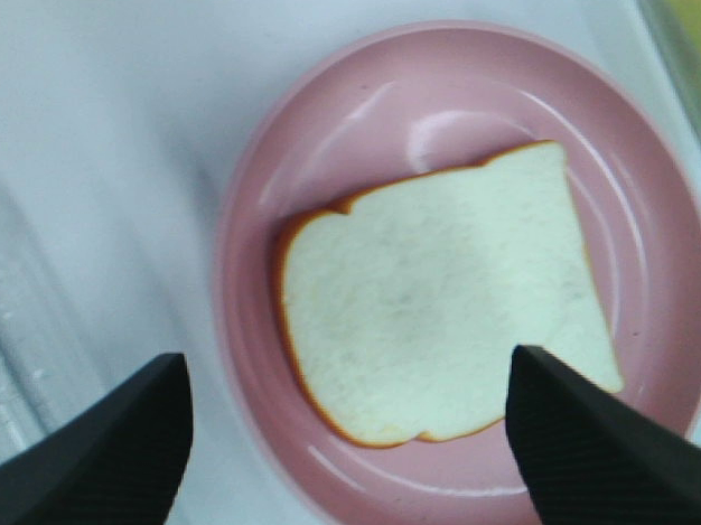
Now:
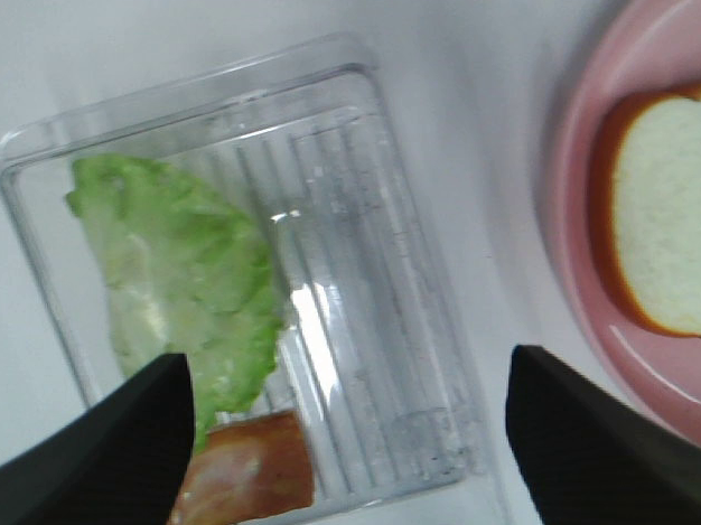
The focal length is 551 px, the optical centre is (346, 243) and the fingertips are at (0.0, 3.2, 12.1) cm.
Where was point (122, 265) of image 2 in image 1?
out of view
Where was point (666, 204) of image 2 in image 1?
[340, 318]
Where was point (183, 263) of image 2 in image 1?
out of view
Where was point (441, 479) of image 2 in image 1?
out of view
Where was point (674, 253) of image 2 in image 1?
[360, 365]
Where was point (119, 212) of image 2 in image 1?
out of view
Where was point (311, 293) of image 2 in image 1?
out of view
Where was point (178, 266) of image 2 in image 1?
out of view
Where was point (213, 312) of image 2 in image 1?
out of view
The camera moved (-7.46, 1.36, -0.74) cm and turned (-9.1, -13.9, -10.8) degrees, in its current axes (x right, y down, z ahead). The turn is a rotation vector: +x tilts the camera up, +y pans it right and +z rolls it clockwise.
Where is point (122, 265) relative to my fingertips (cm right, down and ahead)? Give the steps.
Same point in image 1: out of view, so can't triangulate
Depth by eye ≈ 19.3 cm
Right of the camera = (x - centre x) · depth / focal length = (122 - 346) · 19.3 / 551 = -7.8 cm
Down from the camera = (y - centre y) · depth / focal length = (265 - 243) · 19.3 / 551 = 0.8 cm
Offset = (right, down, depth) - fingertips = (-7.8, 0.8, 19.3) - (0.0, 3.2, 12.1) = (-7.8, -2.4, 7.2) cm
If I closed now, would that point be between the fingertips? no
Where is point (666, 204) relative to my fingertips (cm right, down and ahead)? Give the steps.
Same point in image 1: (340, 318)
Lens distortion: small
Corrected for the turn = (340, 318) rotated by (9.1, 13.9, 10.8) degrees = (469, 241)
Shift in x = 469 - 666 = -197 px
Pixels from centre = 469 - 346 = 123 px
Depth = (focal length · move right - pixels from centre · move ahead) / shift = (551 · (-7.46) - 123 · (-0.74)) / (-197) = (-4110.46 - (-91.02)) / (-197) = -4019.44 / (-197) = 20.4 cm
Right of the camera ≈ 11.7 cm
Down from the camera ≈ -1.4 cm
Offset = (right, down, depth) - fingertips = (11.7, -1.4, 20.4) - (0.0, 3.2, 12.1) = (11.7, -4.6, 8.3) cm
If I closed now, would that point be between the fingertips? no
